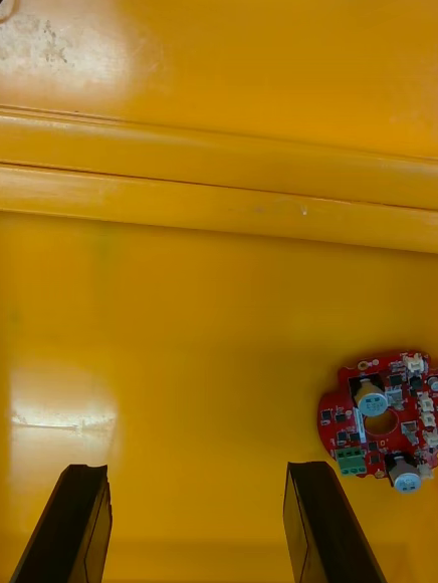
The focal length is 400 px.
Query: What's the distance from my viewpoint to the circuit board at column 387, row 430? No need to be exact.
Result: It's 10 in away.
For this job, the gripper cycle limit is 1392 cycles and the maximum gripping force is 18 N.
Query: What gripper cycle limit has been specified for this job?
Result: The specified gripper cycle limit is 1392 cycles.
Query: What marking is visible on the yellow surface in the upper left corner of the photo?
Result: Dark scuffs and specks
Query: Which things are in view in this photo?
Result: The photo shows a red circuit board, a yellow surface with raised ridges, and two dark gripper fingers.
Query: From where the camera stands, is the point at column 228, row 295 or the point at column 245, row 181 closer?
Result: That would be the point at column 245, row 181.
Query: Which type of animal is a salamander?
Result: A salamander is an amphibian.
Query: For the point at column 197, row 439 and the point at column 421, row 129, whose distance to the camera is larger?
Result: The farther one is the point at column 197, row 439.
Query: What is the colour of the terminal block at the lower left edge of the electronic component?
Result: The terminal block is green.
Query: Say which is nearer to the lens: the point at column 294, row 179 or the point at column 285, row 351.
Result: The closer one is the point at column 294, row 179.
